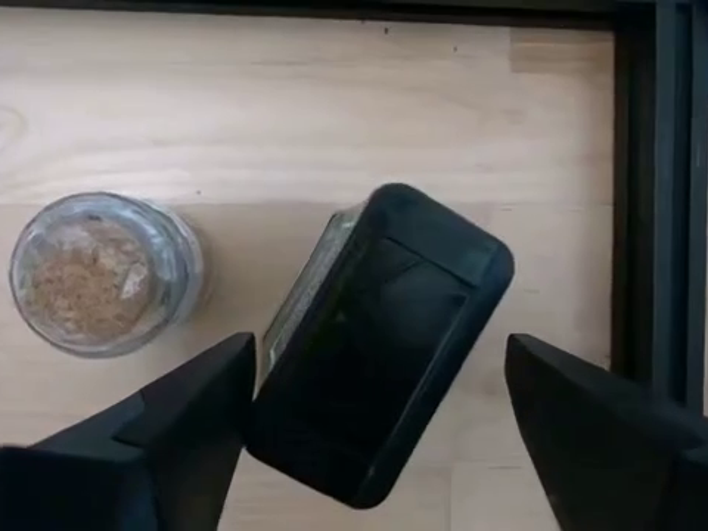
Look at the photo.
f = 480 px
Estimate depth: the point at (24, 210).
15.0cm or so.
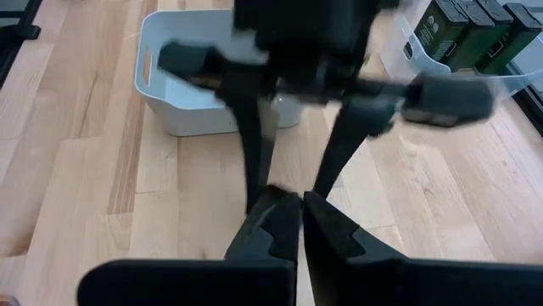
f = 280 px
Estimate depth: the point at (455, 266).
3.5cm or so.
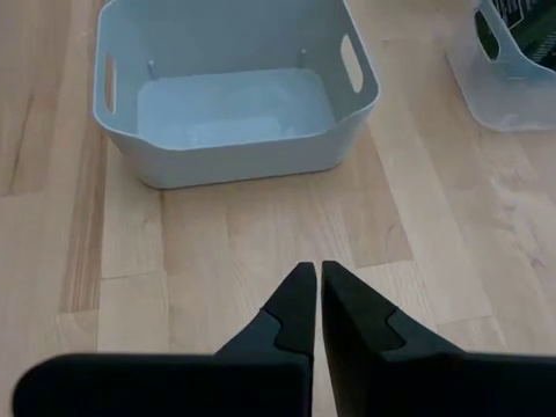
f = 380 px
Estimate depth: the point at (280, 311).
7.3cm or so.
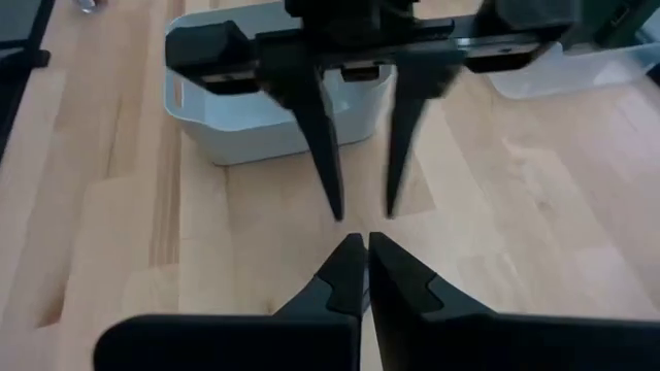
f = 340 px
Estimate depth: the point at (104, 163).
33.7cm or so.
